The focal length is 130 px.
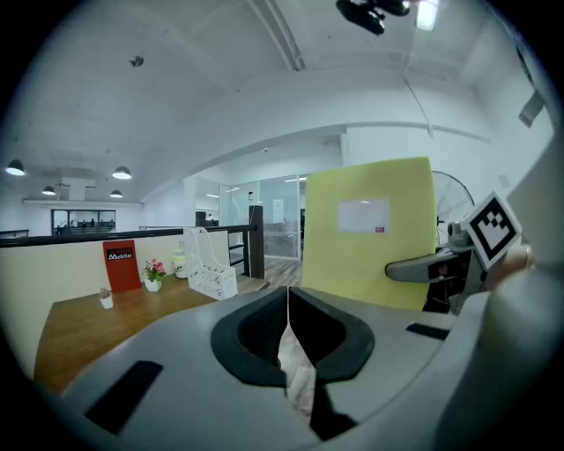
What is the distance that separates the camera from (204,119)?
2169mm

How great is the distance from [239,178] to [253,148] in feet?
7.936

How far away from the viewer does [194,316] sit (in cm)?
5.6

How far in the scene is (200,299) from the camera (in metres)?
0.474

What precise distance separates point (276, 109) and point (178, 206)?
3.338 meters

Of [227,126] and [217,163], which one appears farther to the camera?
[217,163]

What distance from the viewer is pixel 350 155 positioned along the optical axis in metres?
1.238

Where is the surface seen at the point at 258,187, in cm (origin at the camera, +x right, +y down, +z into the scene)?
(-76.5, -108.5, 385.1)

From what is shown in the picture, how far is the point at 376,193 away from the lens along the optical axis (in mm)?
185

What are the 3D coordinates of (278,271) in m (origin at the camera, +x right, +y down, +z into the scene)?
(-0.130, 0.998, 2.651)

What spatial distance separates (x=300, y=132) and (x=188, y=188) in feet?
9.943

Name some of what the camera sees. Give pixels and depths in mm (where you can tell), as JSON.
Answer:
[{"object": "folder", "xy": [369, 232], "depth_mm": 191}, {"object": "file holder", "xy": [206, 269]}]

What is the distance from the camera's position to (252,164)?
12.659 ft

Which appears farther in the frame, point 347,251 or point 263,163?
point 263,163

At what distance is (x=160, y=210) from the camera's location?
11.109 feet

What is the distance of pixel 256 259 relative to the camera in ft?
5.708

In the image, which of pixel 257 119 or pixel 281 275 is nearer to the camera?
pixel 257 119

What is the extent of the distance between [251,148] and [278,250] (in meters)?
2.713
